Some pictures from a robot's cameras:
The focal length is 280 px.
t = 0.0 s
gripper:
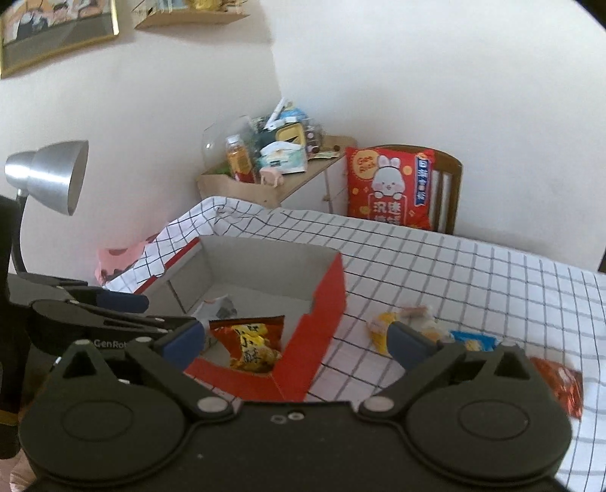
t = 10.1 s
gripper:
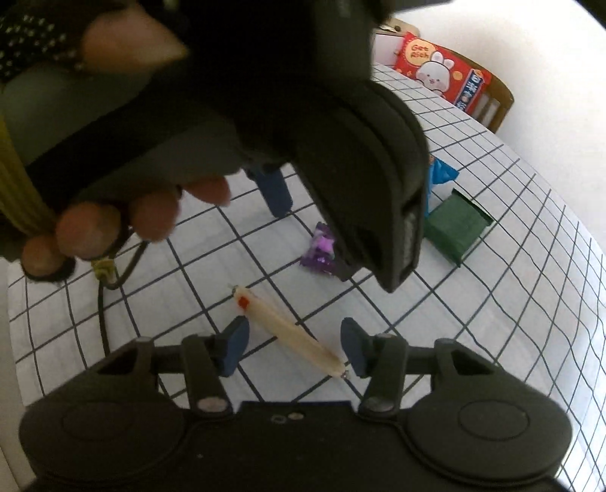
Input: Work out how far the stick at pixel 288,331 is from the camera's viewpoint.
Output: 6.3 inches
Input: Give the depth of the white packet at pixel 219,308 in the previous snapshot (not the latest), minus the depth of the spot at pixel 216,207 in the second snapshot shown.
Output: 8.1 inches
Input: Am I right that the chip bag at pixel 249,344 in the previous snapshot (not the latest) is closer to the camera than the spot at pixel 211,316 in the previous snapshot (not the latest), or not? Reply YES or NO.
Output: YES
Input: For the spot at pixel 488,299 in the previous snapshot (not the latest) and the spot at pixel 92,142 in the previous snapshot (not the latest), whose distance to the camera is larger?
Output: the spot at pixel 92,142 in the previous snapshot (not the latest)
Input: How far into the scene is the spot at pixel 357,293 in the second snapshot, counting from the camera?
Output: 7.3 inches
